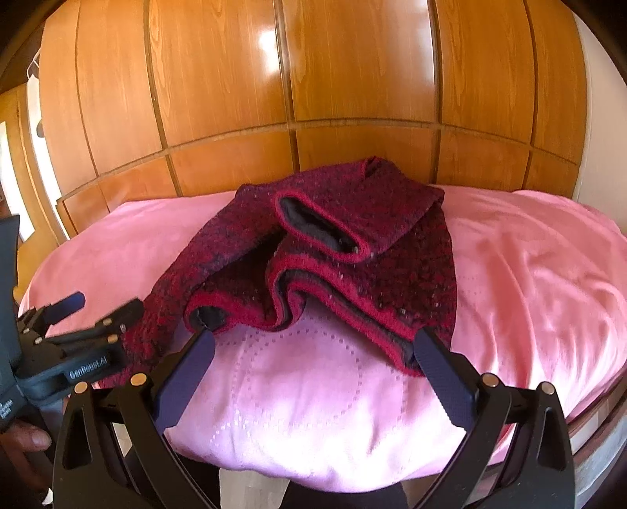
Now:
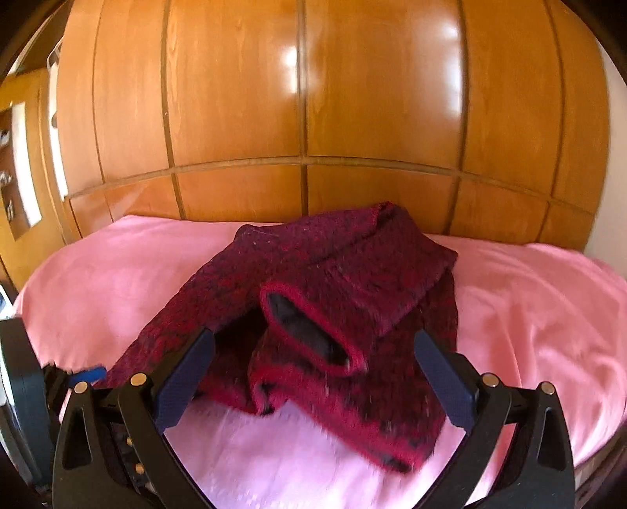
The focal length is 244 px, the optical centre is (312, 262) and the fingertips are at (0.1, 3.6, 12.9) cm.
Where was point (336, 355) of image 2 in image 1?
[345, 247]
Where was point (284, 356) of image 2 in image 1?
[299, 249]
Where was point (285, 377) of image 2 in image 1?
[302, 264]
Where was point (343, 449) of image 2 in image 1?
[363, 355]
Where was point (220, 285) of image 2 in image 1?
[229, 229]
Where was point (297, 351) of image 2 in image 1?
[310, 243]
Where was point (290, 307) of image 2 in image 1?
[300, 212]
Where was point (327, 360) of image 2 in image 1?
[338, 250]
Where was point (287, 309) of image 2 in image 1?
[297, 216]
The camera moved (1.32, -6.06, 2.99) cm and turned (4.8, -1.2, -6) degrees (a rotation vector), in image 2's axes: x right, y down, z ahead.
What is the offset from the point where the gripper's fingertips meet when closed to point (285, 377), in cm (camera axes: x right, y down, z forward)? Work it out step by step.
In image 1: (302, 264)
Lens distortion: too large to triangulate
Depth ≈ 14.9 cm
Right of the camera ≈ -1.8 cm
Down from the camera ≈ 7.7 cm
From the fingertips = (right, down, depth) - fingertips = (-1.8, 7.7, 14.9) - (0.1, 3.6, 12.9) = (-1.9, 4.1, 2.0) cm
Is that point where the fingertips would close? no
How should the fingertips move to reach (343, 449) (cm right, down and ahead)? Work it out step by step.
In image 1: (363, 355)
Lens distortion: too large to triangulate
Depth ≈ 17.5 cm
Right of the camera ≈ 2.8 cm
Down from the camera ≈ 17.4 cm
From the fingertips = (right, down, depth) - fingertips = (2.8, 17.4, 17.5) - (0.1, 3.6, 12.9) = (2.7, 13.8, 4.6) cm
Is that point where the fingertips would close? no
